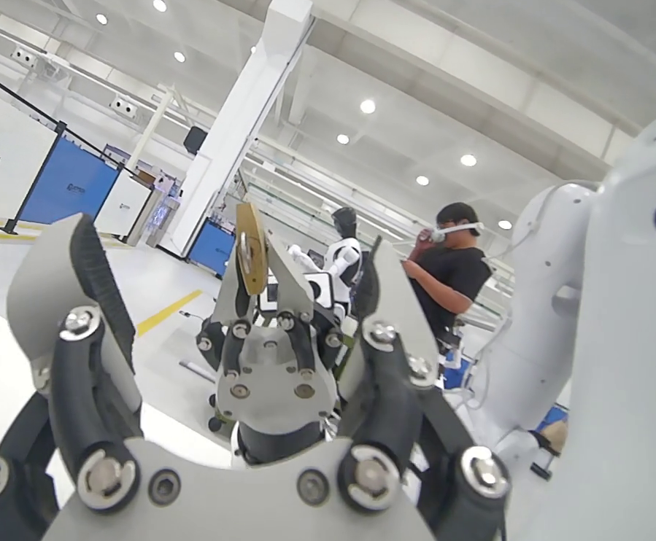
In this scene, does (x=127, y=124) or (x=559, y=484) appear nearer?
(x=559, y=484)

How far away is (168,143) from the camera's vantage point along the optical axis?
220.41 inches

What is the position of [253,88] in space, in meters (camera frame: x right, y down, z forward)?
(-0.797, -2.028, 3.656)

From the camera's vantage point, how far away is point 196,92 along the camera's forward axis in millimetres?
5542

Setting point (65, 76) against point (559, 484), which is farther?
point (65, 76)

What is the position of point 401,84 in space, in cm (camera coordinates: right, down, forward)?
(86.7, -215.7, 412.0)

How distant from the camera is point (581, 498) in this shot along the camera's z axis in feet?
0.776

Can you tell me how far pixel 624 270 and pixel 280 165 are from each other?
20.153ft

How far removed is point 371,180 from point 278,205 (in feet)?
5.681

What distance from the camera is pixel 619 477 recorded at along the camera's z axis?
0.726ft

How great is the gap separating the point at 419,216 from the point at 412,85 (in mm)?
2866

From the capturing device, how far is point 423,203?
21.973 ft

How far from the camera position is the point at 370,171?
637.6cm

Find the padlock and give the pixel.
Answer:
(249, 252)

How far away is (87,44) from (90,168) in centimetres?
355.9

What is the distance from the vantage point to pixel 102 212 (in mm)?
3929

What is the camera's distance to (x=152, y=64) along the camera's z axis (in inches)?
207.50

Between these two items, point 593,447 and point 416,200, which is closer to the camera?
point 593,447
